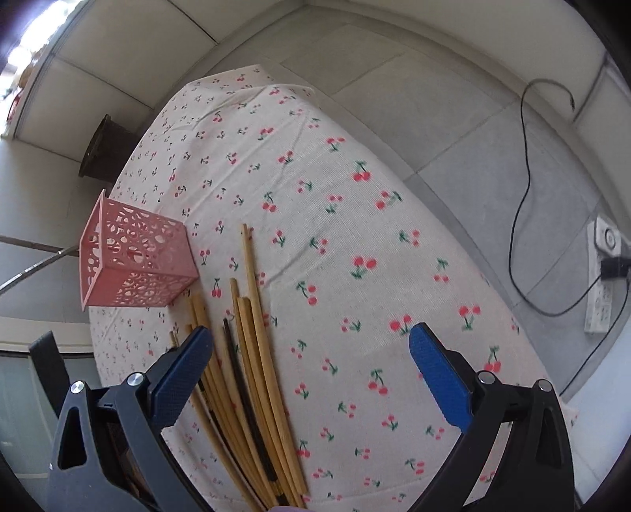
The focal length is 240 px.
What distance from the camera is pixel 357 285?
152 millimetres

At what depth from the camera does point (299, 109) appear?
195 millimetres

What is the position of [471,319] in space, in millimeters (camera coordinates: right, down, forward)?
(96, 35, 120)

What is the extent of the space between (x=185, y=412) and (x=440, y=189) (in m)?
0.502

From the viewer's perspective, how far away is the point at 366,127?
44.5cm

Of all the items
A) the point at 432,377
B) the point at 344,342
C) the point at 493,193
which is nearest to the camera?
the point at 432,377

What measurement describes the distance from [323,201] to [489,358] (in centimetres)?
15.5

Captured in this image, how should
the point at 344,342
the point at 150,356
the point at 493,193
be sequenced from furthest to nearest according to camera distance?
the point at 493,193 → the point at 150,356 → the point at 344,342

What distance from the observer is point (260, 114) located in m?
0.213

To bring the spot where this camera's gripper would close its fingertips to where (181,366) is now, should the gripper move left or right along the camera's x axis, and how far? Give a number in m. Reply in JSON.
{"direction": "left", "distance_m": 0.051}

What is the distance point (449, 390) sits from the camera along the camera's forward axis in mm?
68

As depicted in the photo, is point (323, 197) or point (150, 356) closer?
point (323, 197)

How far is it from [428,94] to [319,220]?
0.480 m

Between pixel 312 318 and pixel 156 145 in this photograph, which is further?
pixel 156 145

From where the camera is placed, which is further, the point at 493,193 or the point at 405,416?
the point at 493,193

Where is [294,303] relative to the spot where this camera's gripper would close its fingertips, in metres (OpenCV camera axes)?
(-0.013, -0.006, 0.039)

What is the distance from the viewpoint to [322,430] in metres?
0.146

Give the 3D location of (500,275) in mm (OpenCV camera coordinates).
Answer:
(316, 25, 315)

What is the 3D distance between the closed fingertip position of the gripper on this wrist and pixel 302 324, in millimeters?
36

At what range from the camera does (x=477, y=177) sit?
347 mm

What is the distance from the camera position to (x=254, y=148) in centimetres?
20.6

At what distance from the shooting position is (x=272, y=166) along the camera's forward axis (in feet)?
0.634

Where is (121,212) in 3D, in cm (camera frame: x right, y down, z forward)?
(-16.1, -4.0, 15.7)

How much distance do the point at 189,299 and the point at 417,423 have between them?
0.699 ft

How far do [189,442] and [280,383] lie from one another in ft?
0.573

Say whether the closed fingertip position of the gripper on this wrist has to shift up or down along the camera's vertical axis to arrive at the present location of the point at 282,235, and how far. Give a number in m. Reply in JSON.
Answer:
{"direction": "up", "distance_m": 0.055}

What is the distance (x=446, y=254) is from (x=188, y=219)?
9.30 inches
